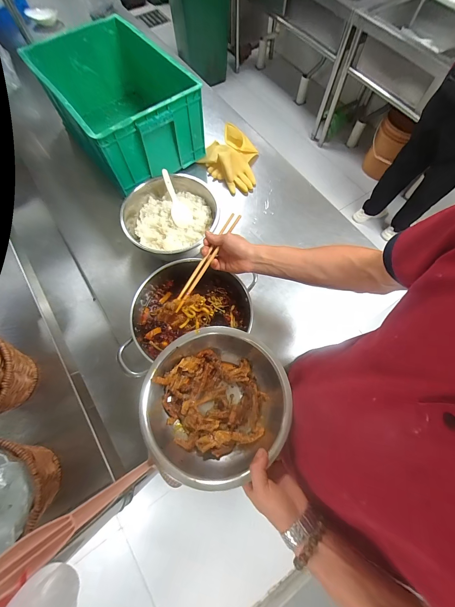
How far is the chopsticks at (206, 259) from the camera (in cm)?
55.0
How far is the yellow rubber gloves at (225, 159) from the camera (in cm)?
88.6
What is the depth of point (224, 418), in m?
0.435
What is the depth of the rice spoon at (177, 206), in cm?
74.6
